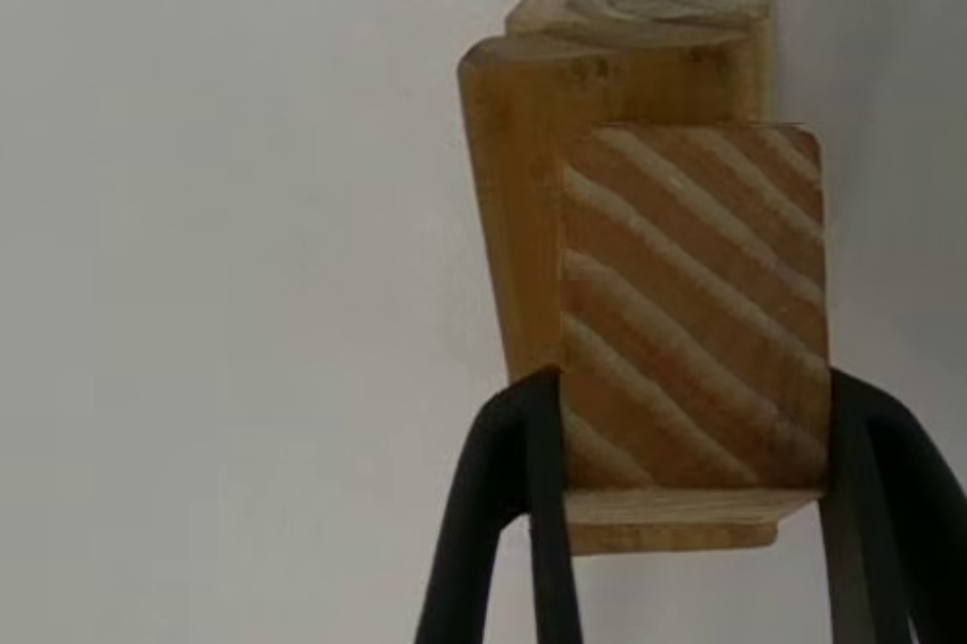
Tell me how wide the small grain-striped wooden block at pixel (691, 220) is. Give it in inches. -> That'd be about 0.9 in.
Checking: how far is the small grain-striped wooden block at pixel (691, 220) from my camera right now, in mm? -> Roughly 110 mm.
